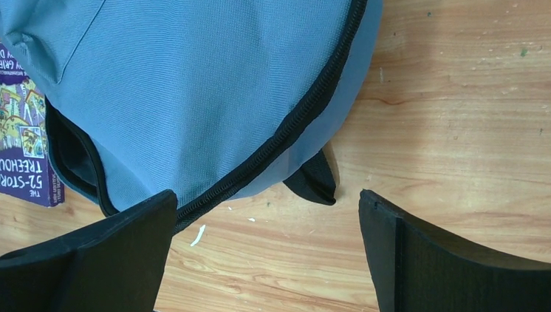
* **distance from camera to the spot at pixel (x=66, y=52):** 253 mm
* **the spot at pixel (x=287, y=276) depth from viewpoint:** 309 mm
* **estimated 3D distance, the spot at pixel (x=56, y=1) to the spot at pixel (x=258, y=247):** 265 mm
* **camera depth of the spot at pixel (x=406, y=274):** 92 mm
